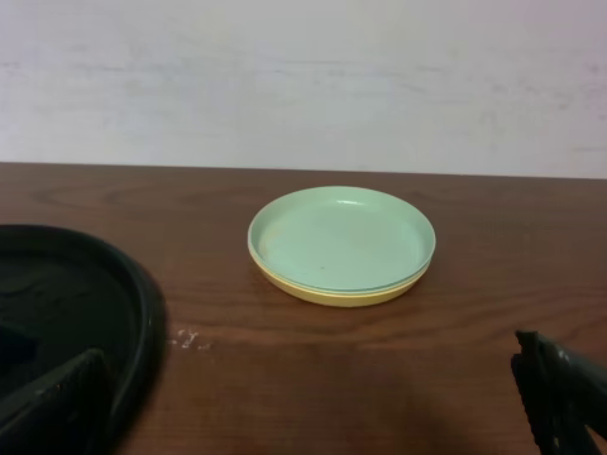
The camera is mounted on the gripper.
For this image, is the camera closer to the spot at x=463, y=327 or not, when compared with the spot at x=541, y=118? Answer in JSON. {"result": true}
For this image, is the camera closer to the spot at x=557, y=105 or not, when compared with the spot at x=133, y=273? Answer in JSON. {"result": false}
What's the distance to the spot at x=392, y=106 from the camera position, in centimeters? Answer in JSON. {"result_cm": 57.3}
how far away is the spot at x=247, y=63 from the camera in this shot
In centimeters, please. Answer in JSON. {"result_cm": 54.0}
is the spot at x=538, y=109 further away than 28 centimeters from cam
Answer in JSON. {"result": true}
